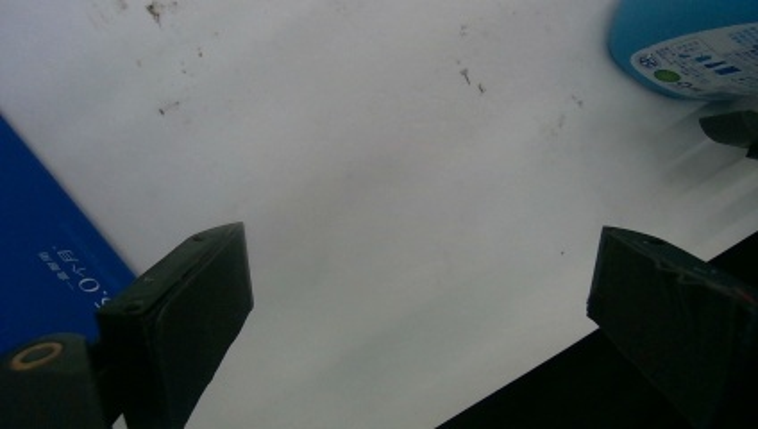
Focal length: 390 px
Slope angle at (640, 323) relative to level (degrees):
87
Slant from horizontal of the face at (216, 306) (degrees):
83
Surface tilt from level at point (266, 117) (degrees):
0
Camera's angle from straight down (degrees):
13
